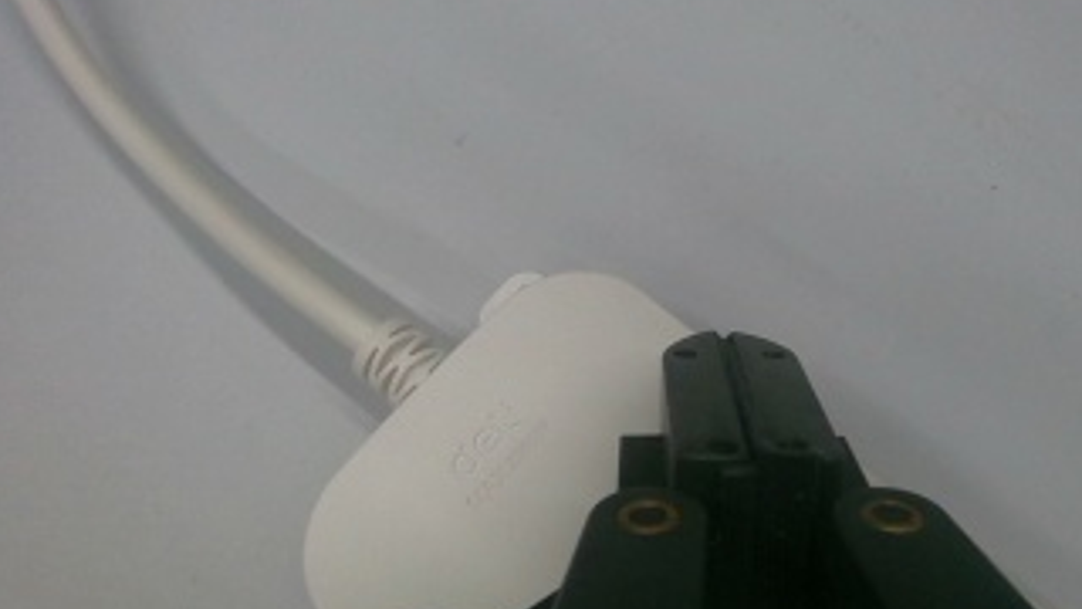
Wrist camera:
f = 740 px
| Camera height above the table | 5.6 in. |
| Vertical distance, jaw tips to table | 1.4 in. |
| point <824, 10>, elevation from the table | 0.0 in. |
